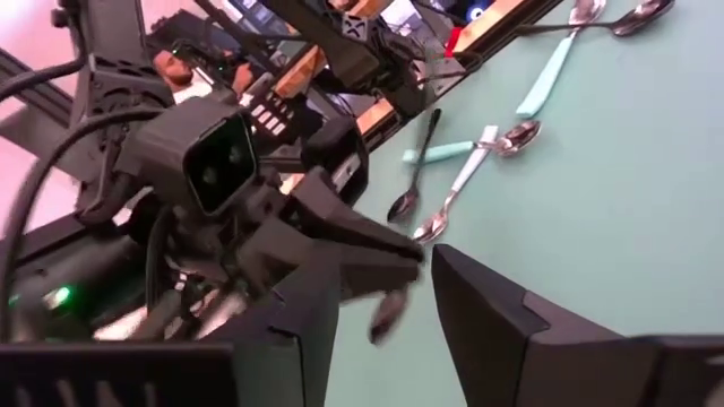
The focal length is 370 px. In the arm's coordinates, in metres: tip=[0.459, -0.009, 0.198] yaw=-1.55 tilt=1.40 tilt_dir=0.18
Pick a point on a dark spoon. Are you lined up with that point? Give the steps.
Dark spoon: pixel (405, 202)
Going straight down, the gripper lands: below the picture
Gap right in the picture ≈ -0.082 m
Gap up in the picture ≈ 0.290 m
Picture right, in the arm's axes = (cos(yaw), sin(yaw)) = (cos(-1.55), sin(-1.55)) = (0.021, -1.000)
Picture up, in the arm's axes = (-sin(yaw), cos(yaw)) = (1.000, 0.021)
Move = gap right × picture right + gap up × picture up = -0.082 × (0.021, -1.000) + 0.290 × (1.000, 0.021) = (0.288, 0.088) m
New position = tip + move = (0.459, -0.009) + (0.288, 0.088) = (0.747, 0.079) m
Distance to move = √(0.288² + 0.088²) = 0.301 m
Lined up (within 0.02 m)? 0.301 ≥ 0.02, so no
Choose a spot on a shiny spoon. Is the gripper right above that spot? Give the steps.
Shiny spoon: pixel (514, 140)
Going straight down, the gripper lands: below the picture
Gap right in the picture ≈ 0.056 m
Gap up in the picture ≈ 0.272 m
Picture right, in the arm's axes = (cos(yaw), sin(yaw)) = (cos(-1.55), sin(-1.55)) = (0.021, -1.000)
Picture up, in the arm's axes = (-sin(yaw), cos(yaw)) = (1.000, 0.021)
Move = gap right × picture right + gap up × picture up = 0.056 × (0.021, -1.000) + 0.272 × (1.000, 0.021) = (0.273, -0.050) m
New position = tip + move = (0.459, -0.009) + (0.273, -0.050) = (0.732, -0.059) m
Distance to move = √(0.273² + (-0.050)²) = 0.278 m
Lined up (within 0.02 m)? 0.278 ≥ 0.02, so no
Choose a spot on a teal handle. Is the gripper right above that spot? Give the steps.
Teal handle: pixel (534, 101)
Going straight down, the gripper lands: below the picture
Gap right in the picture ≈ 0.095 m
Gap up in the picture ≈ 0.304 m
Picture right, in the arm's axes = (cos(yaw), sin(yaw)) = (cos(-1.55), sin(-1.55)) = (0.021, -1.000)
Picture up, in the arm's axes = (-sin(yaw), cos(yaw)) = (1.000, 0.021)
Move = gap right × picture right + gap up × picture up = 0.095 × (0.021, -1.000) + 0.304 × (1.000, 0.021) = (0.306, -0.089) m
New position = tip + move = (0.459, -0.009) + (0.306, -0.089) = (0.765, -0.098) m
Distance to move = √(0.306² + (-0.089)²) = 0.319 m
Lined up (within 0.02 m)? 0.319 ≥ 0.02, so no
